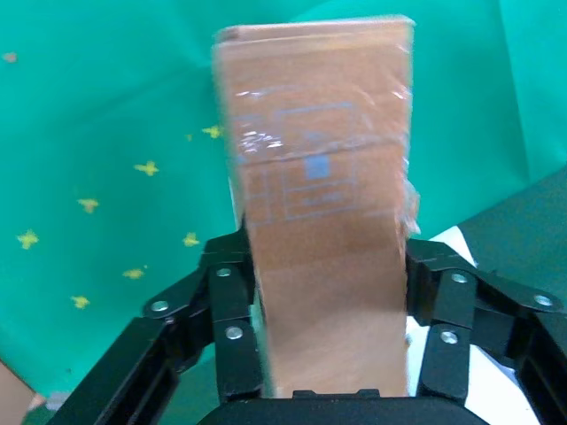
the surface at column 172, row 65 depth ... 313mm
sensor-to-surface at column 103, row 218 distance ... 347mm
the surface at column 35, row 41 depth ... 285mm
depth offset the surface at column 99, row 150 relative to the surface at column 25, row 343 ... -51mm
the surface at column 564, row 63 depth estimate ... 401mm
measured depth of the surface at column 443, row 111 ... 387mm
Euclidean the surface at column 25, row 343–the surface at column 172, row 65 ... 303mm
